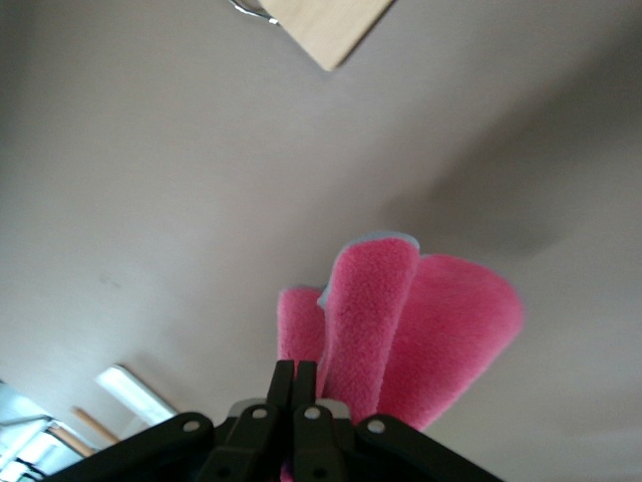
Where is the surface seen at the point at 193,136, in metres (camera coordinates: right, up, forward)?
(-0.146, 0.119, 0.434)

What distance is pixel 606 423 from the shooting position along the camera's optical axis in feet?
1.52

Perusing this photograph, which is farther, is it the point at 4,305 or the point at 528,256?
the point at 4,305

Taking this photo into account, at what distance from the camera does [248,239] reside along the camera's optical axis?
48.8 cm

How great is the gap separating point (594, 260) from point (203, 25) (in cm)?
43.5

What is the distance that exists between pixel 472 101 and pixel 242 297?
0.38 metres

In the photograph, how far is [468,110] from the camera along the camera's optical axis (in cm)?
33.4

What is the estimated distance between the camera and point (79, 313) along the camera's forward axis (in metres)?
0.72

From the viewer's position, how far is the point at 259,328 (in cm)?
57.2

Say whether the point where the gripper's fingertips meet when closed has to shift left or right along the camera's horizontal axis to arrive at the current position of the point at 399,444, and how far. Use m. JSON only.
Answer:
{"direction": "right", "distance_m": 0.031}

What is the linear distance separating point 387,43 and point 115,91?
1.012ft

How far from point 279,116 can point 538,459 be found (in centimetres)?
56.4

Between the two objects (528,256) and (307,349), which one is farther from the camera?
(528,256)

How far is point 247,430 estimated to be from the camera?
0.359 feet

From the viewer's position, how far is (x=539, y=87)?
1.015 ft

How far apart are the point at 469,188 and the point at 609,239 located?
13.4 centimetres

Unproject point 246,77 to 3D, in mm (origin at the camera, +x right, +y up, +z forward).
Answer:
(-76, 162, 380)

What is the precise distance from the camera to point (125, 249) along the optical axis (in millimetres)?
574

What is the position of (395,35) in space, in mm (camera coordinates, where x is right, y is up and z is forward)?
(60, 172, 321)

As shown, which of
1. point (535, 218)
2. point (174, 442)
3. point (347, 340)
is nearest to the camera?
point (174, 442)

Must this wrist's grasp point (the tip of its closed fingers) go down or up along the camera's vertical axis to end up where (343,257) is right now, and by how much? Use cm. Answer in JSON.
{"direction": "up", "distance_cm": 5.2}

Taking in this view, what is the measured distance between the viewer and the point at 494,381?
484mm

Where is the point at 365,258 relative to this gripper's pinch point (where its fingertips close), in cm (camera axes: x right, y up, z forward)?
(3.1, 5.2, 2.7)

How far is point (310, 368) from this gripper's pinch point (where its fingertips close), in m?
0.02

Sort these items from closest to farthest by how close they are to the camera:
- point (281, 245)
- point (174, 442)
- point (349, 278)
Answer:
point (174, 442) < point (349, 278) < point (281, 245)

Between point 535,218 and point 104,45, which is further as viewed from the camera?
point 104,45

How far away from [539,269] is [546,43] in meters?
0.21
